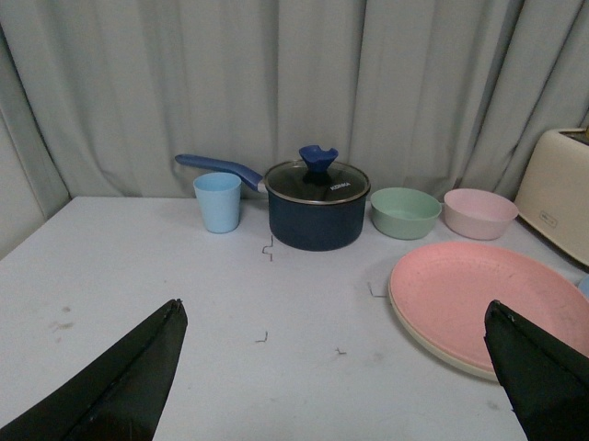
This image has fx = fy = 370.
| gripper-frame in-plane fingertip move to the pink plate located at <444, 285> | 20 cm to the right and 25 cm down |
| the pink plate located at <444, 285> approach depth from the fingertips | 31 cm |
